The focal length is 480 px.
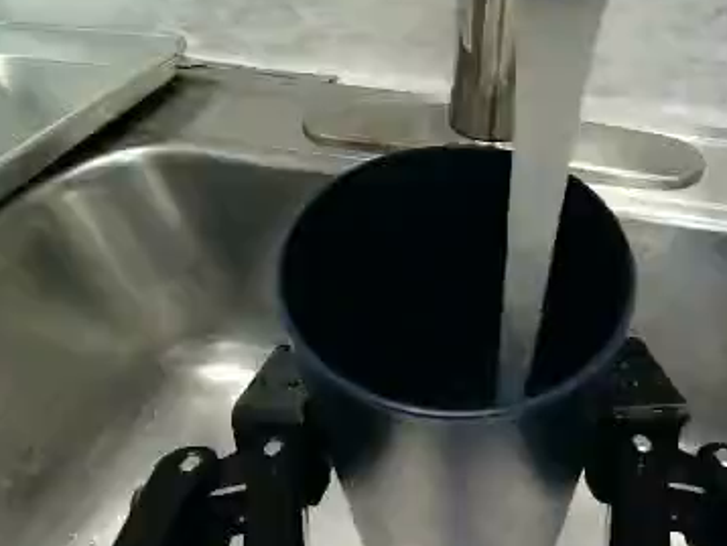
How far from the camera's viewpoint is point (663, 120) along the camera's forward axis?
305 mm

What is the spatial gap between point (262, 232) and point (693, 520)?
308 mm

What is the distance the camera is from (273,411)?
13.2 centimetres

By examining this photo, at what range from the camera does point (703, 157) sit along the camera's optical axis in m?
0.269

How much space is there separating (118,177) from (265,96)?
0.376 ft

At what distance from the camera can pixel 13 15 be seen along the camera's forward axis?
482mm

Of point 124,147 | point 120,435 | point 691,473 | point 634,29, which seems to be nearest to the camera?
point 691,473

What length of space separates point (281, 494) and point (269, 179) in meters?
0.242

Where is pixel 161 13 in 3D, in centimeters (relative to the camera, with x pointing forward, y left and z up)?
(42.4, 16.5, 21.6)

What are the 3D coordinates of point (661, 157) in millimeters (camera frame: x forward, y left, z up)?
(270, -184, 71)

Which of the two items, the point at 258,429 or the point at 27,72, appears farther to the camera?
the point at 27,72

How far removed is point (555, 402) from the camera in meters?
0.078

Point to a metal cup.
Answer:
(459, 508)

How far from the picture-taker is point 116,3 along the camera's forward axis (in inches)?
17.10

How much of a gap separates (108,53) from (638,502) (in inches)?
19.01

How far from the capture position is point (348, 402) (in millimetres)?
87

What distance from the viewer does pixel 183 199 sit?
0.364 metres

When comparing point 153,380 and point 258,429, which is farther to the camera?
point 153,380
